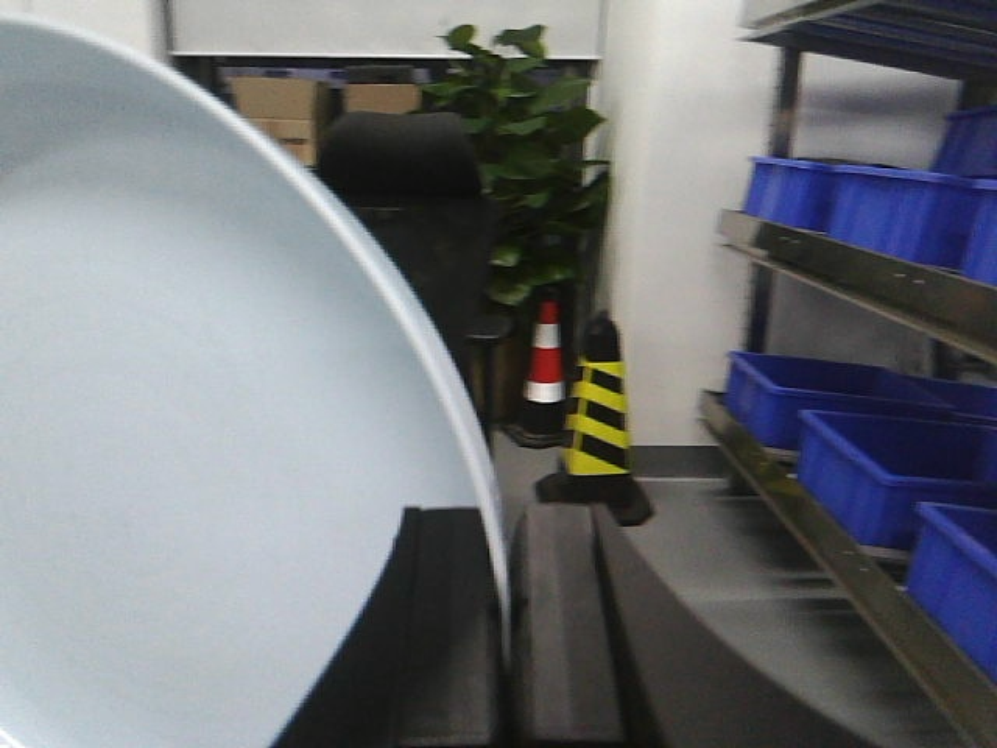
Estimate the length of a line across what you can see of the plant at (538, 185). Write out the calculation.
Actual size ≈ 75.5 cm
Endpoints: (495, 52), (568, 277)
Size in pixels = √((568 − 495)² + (277 − 52)²) = 237 px
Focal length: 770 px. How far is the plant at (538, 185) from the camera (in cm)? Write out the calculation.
Distance from the camera = focal length × actual size / size in pixels = 770 × 75.5 / 237 = 245.3 cm
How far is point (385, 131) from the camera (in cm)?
180.3
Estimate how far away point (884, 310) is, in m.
1.436
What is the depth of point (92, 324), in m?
0.142
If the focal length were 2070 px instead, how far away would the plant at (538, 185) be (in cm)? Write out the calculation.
Distance from the camera = focal length × actual size / size in pixels = 2070 × 75.5 / 237 = 659.4 cm
